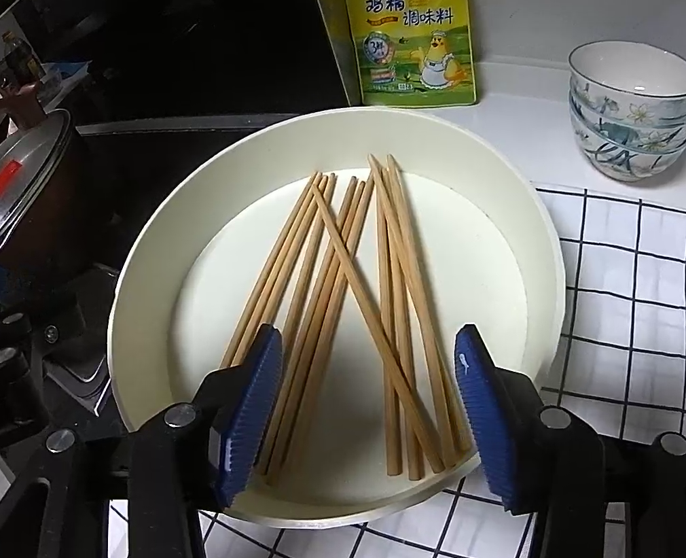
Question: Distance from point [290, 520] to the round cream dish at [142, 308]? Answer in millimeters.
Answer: Roughly 196mm.

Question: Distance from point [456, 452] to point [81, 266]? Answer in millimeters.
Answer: Roughly 331mm.

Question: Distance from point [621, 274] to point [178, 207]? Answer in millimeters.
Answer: Roughly 348mm.

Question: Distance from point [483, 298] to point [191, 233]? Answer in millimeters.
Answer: Roughly 235mm.

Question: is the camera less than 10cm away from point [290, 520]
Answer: No.

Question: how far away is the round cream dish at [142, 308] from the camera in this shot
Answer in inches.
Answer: Roughly 11.4in.

